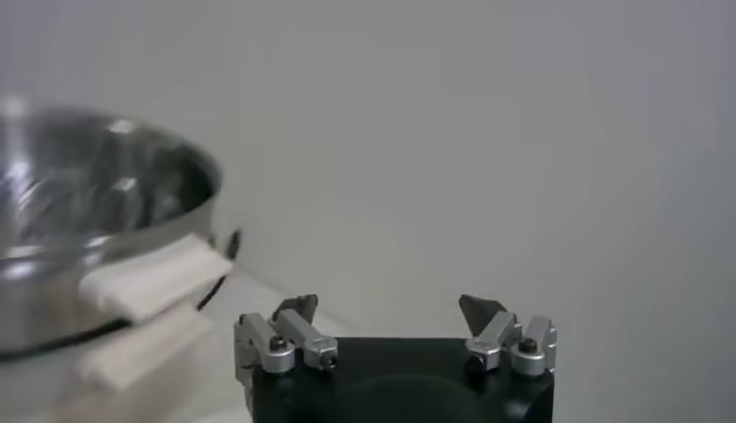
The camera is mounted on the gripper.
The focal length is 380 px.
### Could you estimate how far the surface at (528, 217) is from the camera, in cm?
43 cm

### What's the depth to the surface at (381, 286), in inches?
22 in

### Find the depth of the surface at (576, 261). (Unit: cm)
43 cm

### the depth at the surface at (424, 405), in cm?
12 cm

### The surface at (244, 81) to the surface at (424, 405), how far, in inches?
22 in

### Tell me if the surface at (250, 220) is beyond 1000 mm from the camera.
no

